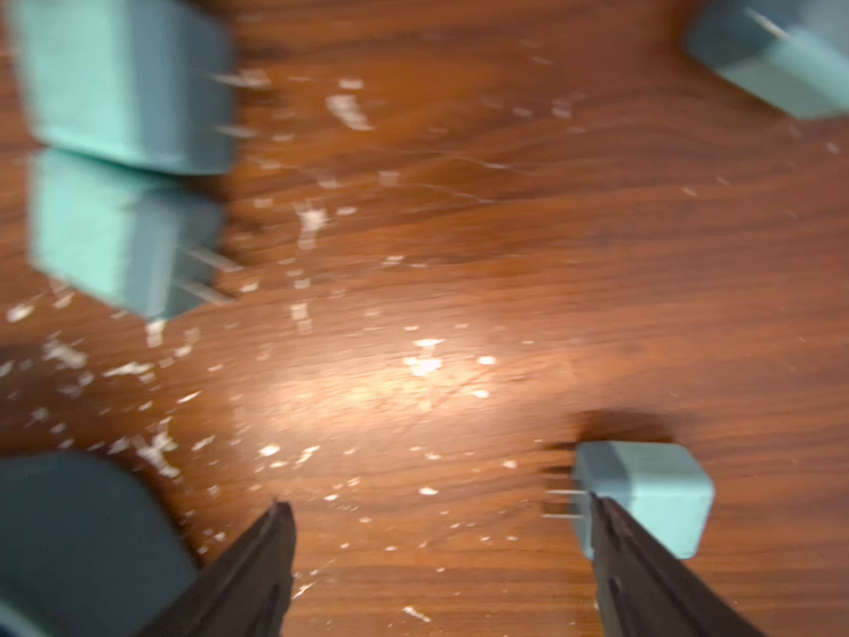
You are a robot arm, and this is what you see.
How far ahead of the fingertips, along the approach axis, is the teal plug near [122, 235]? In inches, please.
2.0 inches
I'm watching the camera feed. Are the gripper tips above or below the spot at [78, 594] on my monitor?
Above
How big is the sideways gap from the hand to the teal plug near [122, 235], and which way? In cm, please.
Left by 10.0 centimeters
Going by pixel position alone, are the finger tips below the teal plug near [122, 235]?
Yes
